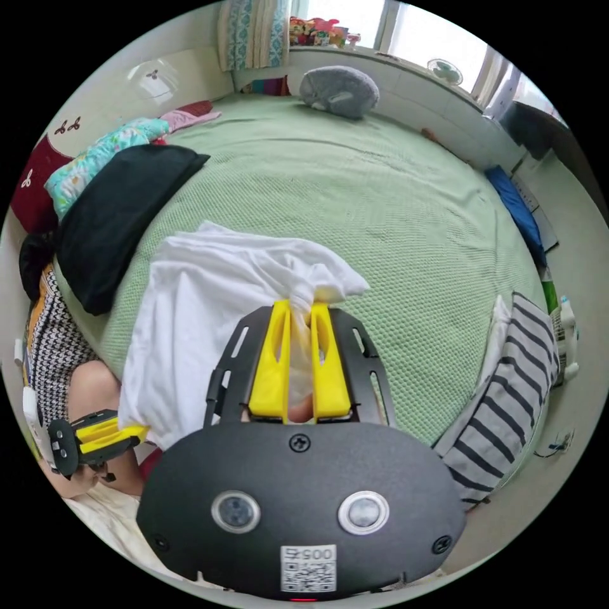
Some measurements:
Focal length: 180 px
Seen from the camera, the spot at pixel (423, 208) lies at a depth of 27.2 centimeters.
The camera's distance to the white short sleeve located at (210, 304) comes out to 18.1 centimeters.
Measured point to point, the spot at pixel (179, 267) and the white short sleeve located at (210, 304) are 7.4 centimeters apart.
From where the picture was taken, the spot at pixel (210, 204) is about 24.8 centimeters away.
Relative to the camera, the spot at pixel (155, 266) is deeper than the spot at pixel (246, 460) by 15.4 centimeters.
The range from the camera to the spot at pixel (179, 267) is 18.9 centimeters.
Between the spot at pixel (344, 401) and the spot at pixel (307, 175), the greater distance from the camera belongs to the spot at pixel (307, 175).
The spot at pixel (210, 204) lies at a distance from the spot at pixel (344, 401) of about 33.4 centimeters.
